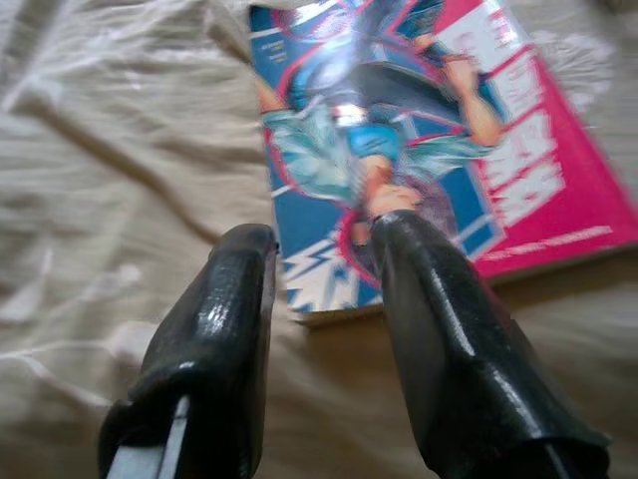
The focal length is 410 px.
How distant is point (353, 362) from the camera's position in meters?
0.176

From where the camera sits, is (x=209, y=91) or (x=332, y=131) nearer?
(x=332, y=131)

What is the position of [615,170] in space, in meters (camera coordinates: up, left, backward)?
(0.028, -0.130, -0.173)

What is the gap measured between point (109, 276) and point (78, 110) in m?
0.139

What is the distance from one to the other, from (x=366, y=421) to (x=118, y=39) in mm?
329

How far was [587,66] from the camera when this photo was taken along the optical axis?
0.649 feet

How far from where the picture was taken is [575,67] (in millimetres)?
199

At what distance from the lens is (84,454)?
200 millimetres

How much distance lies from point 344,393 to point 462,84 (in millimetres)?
165

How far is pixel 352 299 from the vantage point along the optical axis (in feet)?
0.568

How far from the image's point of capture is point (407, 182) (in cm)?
19.3

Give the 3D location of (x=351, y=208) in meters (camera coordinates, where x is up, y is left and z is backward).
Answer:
(0.013, -0.016, -0.193)

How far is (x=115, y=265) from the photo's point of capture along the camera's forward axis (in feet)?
0.748

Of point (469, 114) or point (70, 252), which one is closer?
point (469, 114)

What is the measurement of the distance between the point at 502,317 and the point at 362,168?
146 mm

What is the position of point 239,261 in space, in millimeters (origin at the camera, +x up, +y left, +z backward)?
(-5, 14, -73)

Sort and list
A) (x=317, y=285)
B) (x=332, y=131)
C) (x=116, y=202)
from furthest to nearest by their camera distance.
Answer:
(x=116, y=202)
(x=332, y=131)
(x=317, y=285)

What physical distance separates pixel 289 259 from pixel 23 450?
16.8cm

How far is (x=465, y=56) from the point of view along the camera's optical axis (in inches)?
8.49

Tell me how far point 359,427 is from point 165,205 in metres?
0.164

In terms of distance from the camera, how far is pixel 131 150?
26.3 centimetres

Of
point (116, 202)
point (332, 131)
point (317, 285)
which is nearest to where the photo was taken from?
point (317, 285)

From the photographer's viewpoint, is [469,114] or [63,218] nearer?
[469,114]
